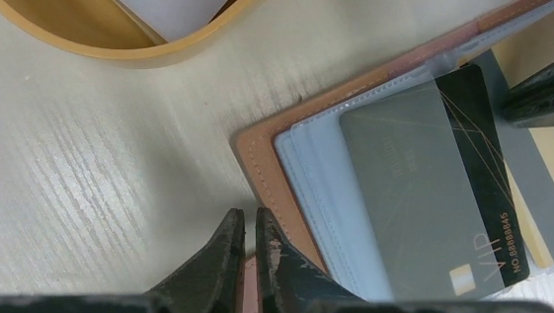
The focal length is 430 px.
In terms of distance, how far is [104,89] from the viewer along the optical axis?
138 millimetres

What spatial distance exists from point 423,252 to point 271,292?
0.096 m

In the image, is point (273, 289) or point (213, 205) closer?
point (273, 289)

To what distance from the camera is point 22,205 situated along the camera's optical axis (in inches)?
5.33

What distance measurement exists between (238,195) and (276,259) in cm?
5.7

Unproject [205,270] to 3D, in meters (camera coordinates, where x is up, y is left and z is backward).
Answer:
(-0.024, 0.015, -0.089)

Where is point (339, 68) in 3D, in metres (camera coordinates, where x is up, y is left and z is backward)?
(0.031, -0.022, -0.155)

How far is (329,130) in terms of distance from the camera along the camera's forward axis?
0.146 m

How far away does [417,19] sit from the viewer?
0.159 meters

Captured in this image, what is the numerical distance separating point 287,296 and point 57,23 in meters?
0.087

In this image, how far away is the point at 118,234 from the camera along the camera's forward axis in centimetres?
14.3

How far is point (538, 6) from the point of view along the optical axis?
16.1 centimetres

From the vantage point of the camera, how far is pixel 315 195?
0.149 metres

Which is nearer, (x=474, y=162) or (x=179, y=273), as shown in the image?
(x=179, y=273)

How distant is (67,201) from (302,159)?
8.0 centimetres

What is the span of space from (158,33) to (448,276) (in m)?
0.132

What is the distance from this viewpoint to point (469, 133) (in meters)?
0.154

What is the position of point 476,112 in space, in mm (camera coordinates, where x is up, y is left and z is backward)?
(16, -70, -154)

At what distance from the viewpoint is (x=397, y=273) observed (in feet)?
0.513

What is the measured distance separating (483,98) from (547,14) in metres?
0.039

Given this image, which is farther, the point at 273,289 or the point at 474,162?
the point at 474,162
